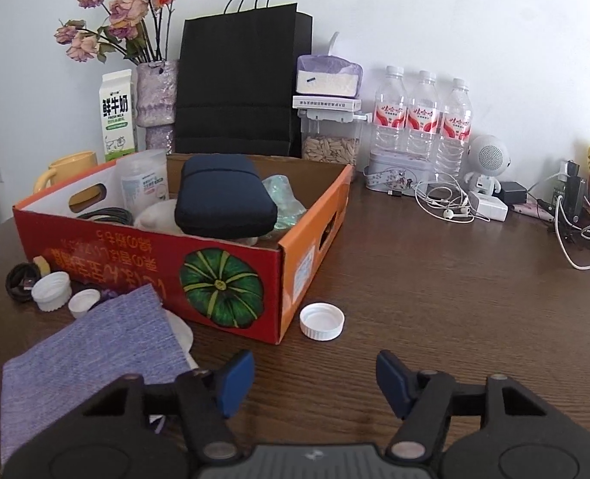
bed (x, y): Not in view.
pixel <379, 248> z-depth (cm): 33.4
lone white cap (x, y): <322, 322>
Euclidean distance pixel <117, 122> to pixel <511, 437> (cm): 76.1
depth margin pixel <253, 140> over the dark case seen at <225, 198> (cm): 35.9
